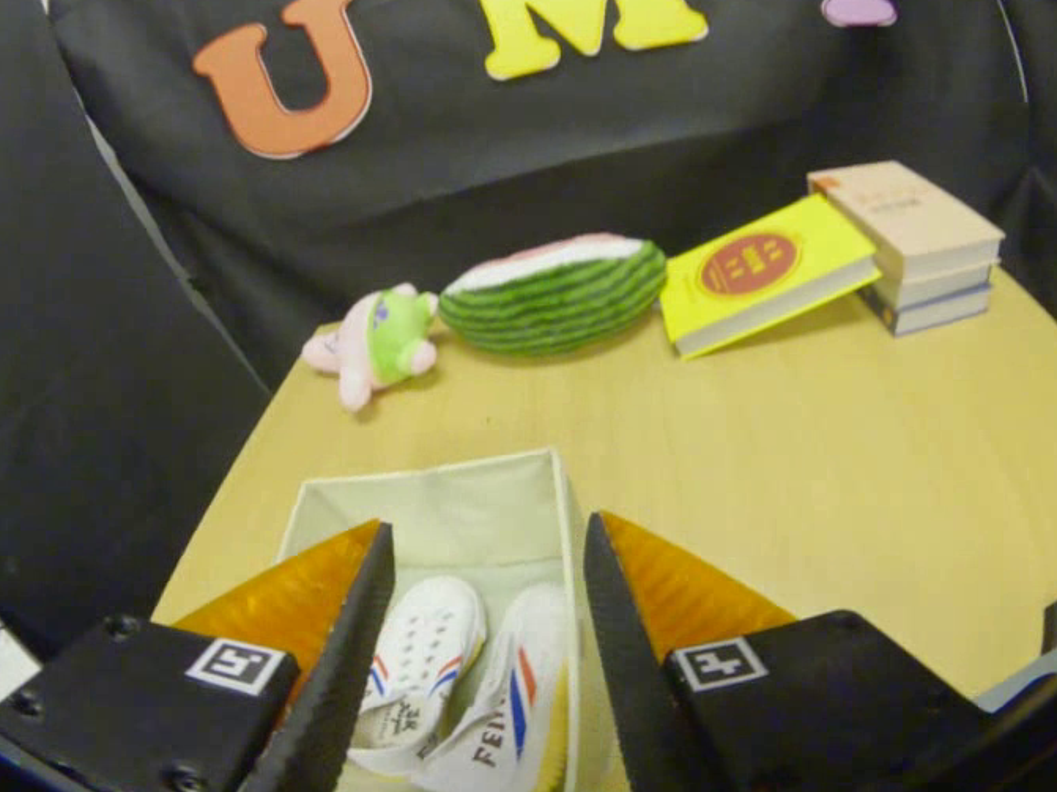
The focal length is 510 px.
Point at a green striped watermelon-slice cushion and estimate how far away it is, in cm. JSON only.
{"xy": [547, 298], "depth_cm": 57.5}
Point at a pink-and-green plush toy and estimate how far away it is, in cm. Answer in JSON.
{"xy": [380, 350], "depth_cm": 62.6}
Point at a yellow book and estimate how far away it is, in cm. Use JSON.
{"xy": [778, 266], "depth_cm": 52.6}
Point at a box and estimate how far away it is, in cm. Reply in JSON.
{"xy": [478, 515], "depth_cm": 33.9}
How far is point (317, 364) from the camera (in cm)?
73.7
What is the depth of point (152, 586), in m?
0.754
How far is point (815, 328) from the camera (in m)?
0.546
